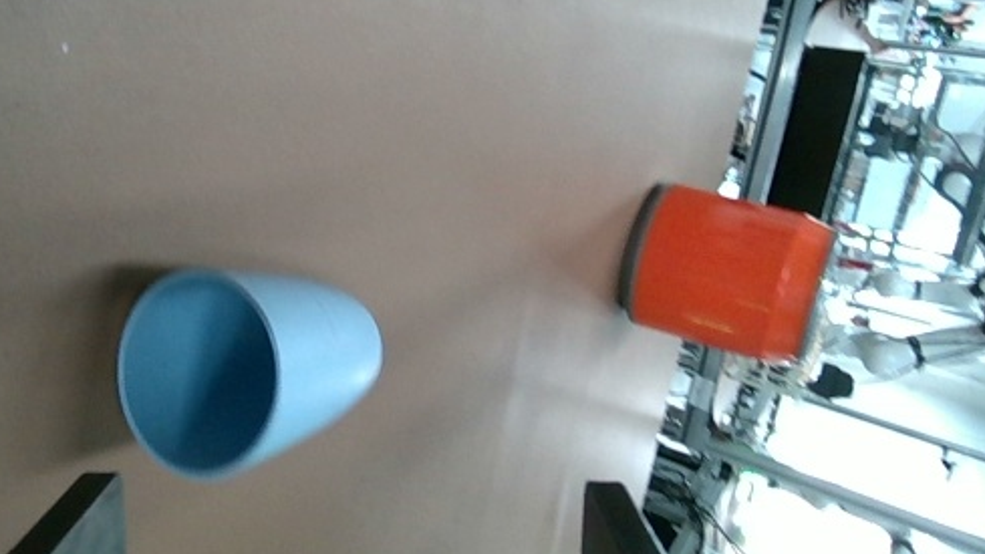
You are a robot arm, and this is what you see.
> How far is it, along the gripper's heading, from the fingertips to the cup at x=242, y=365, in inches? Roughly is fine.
7 in
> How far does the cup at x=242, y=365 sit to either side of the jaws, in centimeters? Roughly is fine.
left by 6 cm
